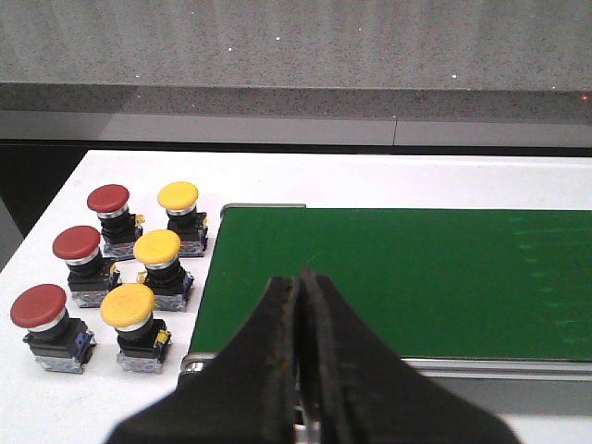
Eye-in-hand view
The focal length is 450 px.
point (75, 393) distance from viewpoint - 14.3 in
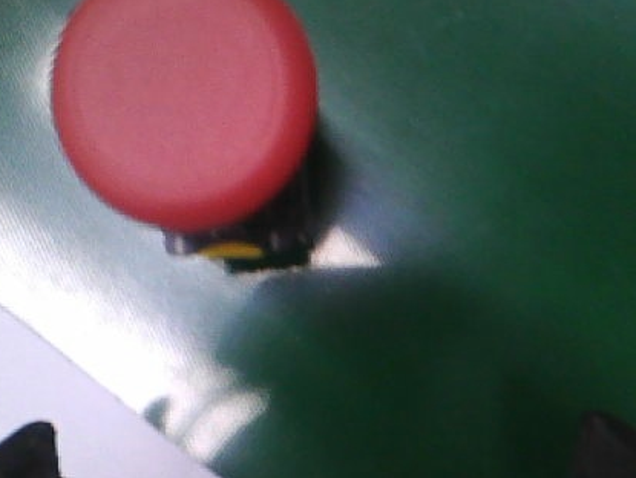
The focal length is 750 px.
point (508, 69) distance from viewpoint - 7.1 in
